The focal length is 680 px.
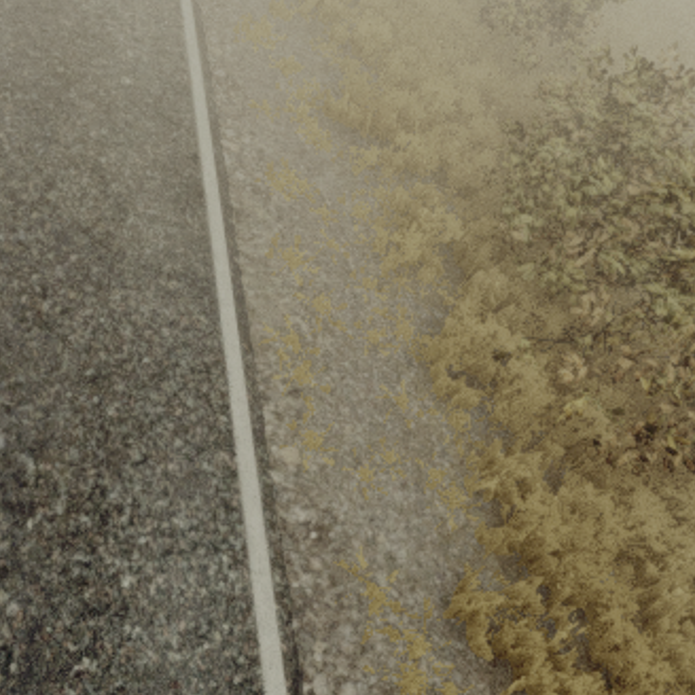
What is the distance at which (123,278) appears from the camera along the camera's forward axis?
6157mm

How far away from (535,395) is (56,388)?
4.54 metres

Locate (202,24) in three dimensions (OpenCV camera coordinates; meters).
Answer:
(-2.12, -4.73, 9.20)

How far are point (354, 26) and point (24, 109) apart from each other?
6.43 meters

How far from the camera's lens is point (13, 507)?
4.75m

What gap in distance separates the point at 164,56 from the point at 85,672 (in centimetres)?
696

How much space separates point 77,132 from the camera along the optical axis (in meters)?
6.84

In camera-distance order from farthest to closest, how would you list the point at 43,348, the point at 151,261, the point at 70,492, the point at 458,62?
the point at 458,62 → the point at 151,261 → the point at 43,348 → the point at 70,492

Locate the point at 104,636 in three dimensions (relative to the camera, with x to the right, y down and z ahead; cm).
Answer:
(-162, 187, 464)

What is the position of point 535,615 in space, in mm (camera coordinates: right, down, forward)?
(1598, 2267, 6434)

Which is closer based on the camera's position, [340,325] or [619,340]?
[340,325]

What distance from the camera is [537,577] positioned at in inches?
253

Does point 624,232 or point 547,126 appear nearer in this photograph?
point 624,232

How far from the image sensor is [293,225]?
25.6 ft

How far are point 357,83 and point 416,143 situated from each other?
139 centimetres

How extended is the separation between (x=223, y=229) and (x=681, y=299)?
450cm

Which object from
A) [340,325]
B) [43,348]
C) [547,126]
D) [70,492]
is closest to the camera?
[70,492]

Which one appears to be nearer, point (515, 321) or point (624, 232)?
point (624, 232)

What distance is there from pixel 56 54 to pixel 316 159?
343 cm

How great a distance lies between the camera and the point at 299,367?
6.54m

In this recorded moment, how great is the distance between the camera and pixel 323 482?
20.3 feet

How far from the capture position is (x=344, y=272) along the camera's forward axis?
305 inches

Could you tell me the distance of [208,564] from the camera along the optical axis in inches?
206
